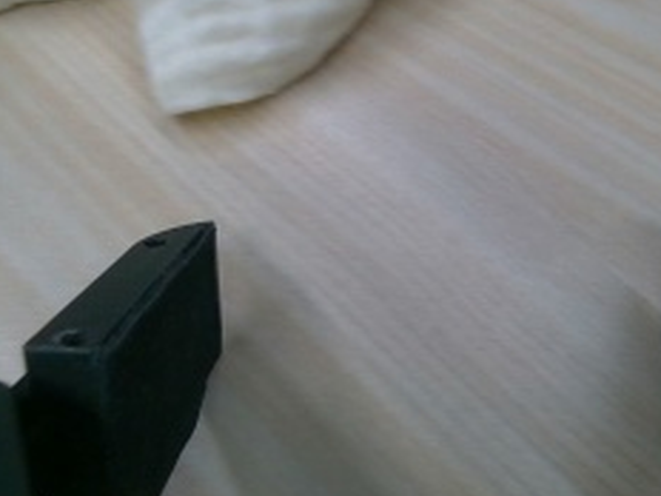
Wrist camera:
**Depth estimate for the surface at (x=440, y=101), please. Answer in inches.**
4.9 in, roughly.

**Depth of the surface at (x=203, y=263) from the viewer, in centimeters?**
The camera is 8.5 cm from the surface at (x=203, y=263).

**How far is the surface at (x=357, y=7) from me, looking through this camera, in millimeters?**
Depth: 131 mm.

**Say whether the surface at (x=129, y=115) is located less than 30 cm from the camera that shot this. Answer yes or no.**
yes

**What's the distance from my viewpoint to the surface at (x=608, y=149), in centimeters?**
I'd say 11.7 cm.

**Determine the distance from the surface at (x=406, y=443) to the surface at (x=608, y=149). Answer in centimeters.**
They're about 6.9 cm apart.

